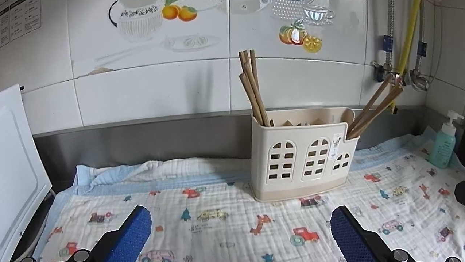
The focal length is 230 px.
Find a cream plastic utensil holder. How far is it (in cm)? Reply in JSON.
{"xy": [295, 160], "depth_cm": 34.9}
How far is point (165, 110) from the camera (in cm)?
43.3
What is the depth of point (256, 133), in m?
0.335
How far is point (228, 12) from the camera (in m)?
0.370
